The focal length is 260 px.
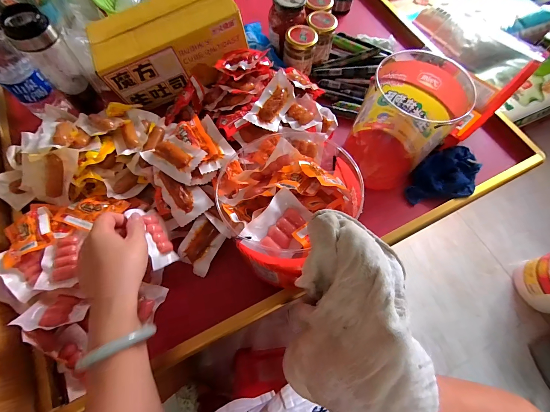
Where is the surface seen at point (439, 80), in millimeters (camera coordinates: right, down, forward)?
(258, -196, 411)

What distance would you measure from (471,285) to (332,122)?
3.624ft

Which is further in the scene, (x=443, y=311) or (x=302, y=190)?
(x=443, y=311)

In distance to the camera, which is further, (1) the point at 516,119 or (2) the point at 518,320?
(1) the point at 516,119

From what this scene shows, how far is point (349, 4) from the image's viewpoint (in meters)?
0.701

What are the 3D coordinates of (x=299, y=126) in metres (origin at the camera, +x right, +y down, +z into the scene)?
(0.044, -0.142, 0.467)

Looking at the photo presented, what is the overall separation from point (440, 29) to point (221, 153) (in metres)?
1.513

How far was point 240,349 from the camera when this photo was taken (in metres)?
1.019

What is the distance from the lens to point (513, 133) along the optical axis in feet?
1.800

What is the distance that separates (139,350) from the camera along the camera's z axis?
0.287m

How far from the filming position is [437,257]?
1212mm

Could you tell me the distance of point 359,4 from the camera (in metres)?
0.702

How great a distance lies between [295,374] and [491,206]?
1.503 m

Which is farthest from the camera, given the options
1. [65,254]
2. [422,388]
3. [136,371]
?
[65,254]

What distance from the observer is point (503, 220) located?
1331 mm

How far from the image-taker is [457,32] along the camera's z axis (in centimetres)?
126.8

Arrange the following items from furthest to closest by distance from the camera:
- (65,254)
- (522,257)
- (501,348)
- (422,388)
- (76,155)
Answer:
(522,257) > (501,348) > (76,155) > (65,254) > (422,388)

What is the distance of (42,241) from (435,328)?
4.295 feet

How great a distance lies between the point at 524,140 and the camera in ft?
1.773

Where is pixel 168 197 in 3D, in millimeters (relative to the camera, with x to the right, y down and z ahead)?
(-168, -14, 415)

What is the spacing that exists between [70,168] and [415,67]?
22.18 inches

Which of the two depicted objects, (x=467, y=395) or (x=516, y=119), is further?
(x=516, y=119)

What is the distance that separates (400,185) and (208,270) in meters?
0.377
